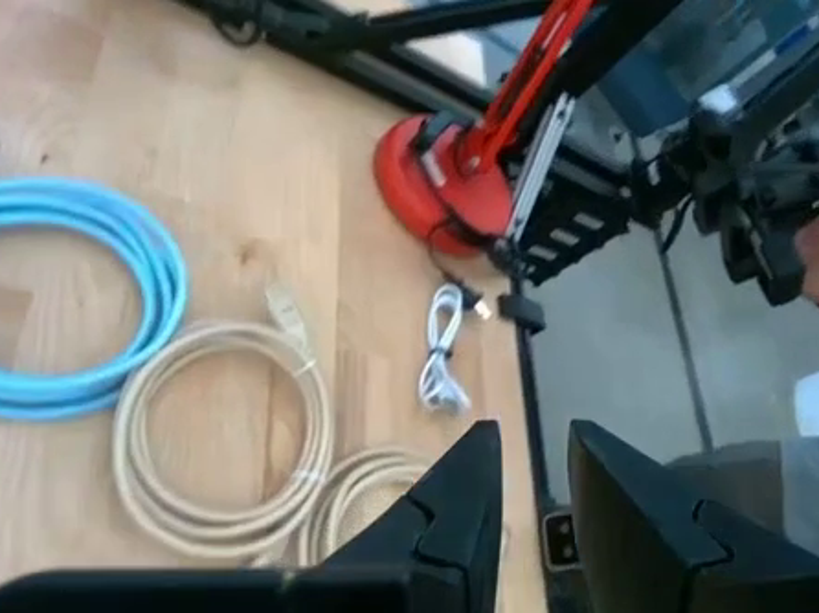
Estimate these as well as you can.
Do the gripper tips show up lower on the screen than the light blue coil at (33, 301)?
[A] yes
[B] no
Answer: A
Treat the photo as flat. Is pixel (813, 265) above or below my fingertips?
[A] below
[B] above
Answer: B
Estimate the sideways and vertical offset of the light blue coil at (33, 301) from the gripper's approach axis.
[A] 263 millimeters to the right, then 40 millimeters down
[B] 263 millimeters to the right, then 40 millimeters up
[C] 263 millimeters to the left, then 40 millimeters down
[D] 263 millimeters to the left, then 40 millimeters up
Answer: C
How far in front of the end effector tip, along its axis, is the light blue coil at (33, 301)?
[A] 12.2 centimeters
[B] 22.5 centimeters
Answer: B
